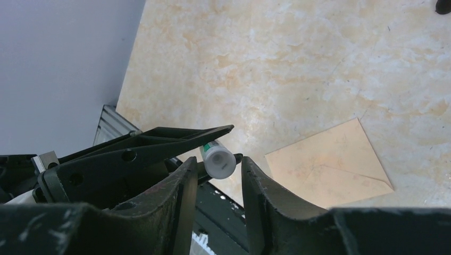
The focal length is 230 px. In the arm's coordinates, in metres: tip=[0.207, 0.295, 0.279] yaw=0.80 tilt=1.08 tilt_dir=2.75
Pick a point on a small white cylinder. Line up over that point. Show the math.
Small white cylinder: pixel (219, 162)
Where the gripper would land: (219, 160)
Offset right in the image ≈ 0.005 m
Offset up in the image ≈ -0.001 m
Image right, in the arm's axes = (cos(yaw), sin(yaw)) = (cos(0.80), sin(0.80)) = (0.697, 0.717)
Image up, in the arm's axes = (-sin(yaw), cos(yaw)) = (-0.717, 0.697)
Move = offset right * image right + offset up * image up = 0.005 * (0.697, 0.717) + (-0.001) * (-0.717, 0.697) = (0.004, 0.003) m
Goal = tip + move = (0.207, 0.295) + (0.004, 0.003) = (0.211, 0.298) m
Length of the move = sqrt(0.004^2 + 0.003^2) = 0.005 m
Lined up before the move (within 0.02 m)? 0.005 < 0.02, so yes
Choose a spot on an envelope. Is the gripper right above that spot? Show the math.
Envelope: pixel (327, 168)
Where the gripper would land: (219, 160)
Offset right in the image ≈ 0.018 m
Offset up in the image ≈ -0.020 m
Image right, in the arm's axes = (cos(yaw), sin(yaw)) = (cos(0.80), sin(0.80)) = (0.697, 0.717)
Image up, in the arm's axes = (-sin(yaw), cos(yaw)) = (-0.717, 0.697)
Move = offset right * image right + offset up * image up = 0.018 * (0.697, 0.717) + (-0.020) * (-0.717, 0.697) = (0.027, -0.001) m
Goal = tip + move = (0.207, 0.295) + (0.027, -0.001) = (0.234, 0.294) m
Length of the move = sqrt(0.027^2 + (-0.001)^2) = 0.027 m
Lined up (within 0.02 m)? 0.027 >= 0.02, so no
